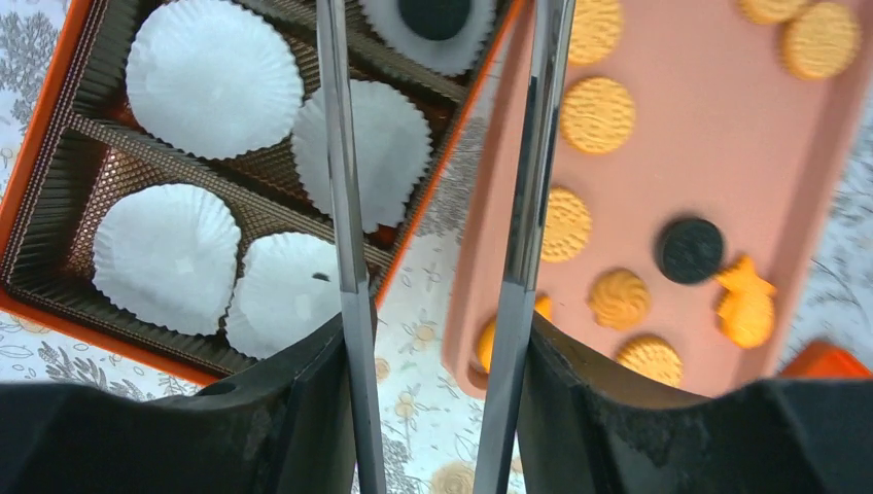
Facing the lens head-on, would the black cookie be off to your left or right? -> left
If a hook dragged the black cookie horizontally until it lined up with the picture's centre, would it move left or right? -> left
